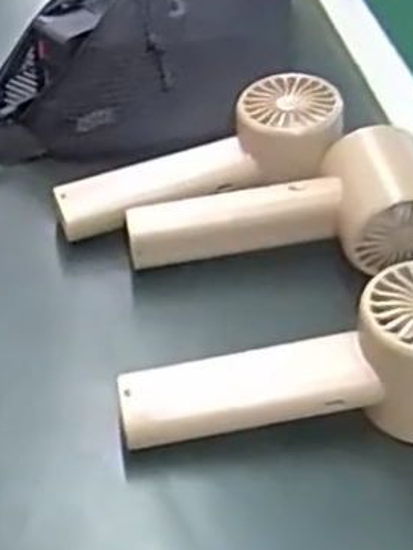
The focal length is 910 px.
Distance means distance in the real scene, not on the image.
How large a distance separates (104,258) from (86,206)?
2.9 centimetres

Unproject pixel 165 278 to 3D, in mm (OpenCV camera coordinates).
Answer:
(-21, 2, 467)

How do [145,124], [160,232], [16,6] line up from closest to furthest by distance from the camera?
1. [160,232]
2. [145,124]
3. [16,6]

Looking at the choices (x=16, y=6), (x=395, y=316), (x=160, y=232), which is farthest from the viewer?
(x=16, y=6)

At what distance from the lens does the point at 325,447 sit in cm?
39.5

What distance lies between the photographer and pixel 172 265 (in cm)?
46.6

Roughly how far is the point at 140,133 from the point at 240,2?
0.117 metres

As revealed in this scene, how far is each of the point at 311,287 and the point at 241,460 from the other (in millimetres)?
107

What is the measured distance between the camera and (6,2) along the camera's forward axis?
0.729 m

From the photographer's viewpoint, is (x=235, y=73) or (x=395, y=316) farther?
(x=235, y=73)

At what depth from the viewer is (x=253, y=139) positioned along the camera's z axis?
1.568 feet

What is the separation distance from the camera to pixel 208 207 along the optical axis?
1.494 feet

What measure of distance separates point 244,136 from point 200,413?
0.167 meters

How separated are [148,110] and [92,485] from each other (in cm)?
24.0

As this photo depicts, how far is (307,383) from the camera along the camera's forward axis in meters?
0.386

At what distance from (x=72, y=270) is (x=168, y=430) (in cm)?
12.6

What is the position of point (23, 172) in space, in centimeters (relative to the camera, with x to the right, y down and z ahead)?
(-10.6, -5.9, 52.1)

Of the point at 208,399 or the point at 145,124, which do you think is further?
the point at 145,124

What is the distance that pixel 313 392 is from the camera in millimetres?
384

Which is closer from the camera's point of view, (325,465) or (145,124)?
(325,465)

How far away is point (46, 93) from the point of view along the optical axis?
521 millimetres

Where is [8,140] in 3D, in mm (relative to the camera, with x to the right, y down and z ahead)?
(-116, -78, 526)

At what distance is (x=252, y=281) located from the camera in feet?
1.541
